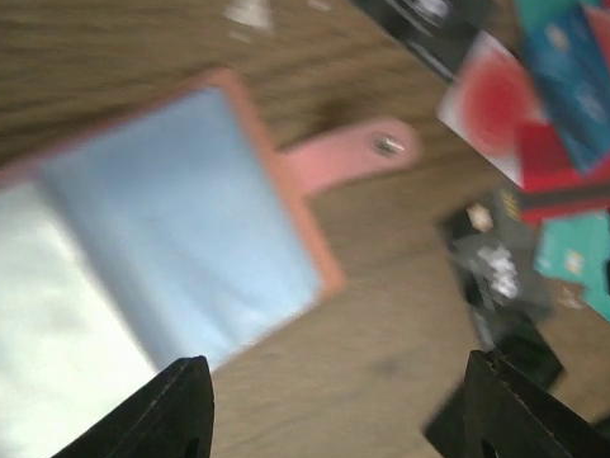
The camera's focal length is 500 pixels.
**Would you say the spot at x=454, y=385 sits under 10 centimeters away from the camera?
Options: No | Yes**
No

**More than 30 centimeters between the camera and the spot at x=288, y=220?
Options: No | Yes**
No

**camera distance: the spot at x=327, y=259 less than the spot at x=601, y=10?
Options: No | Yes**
Yes

